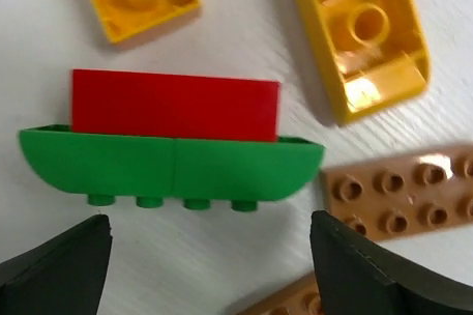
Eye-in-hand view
the red brick near (176, 105) width estimate = 0.019 m
distance between the curved green brick near (170, 164) and the red brick near (176, 105) = 0.018 m
distance camera to the curved green brick near (170, 164) = 0.127 m
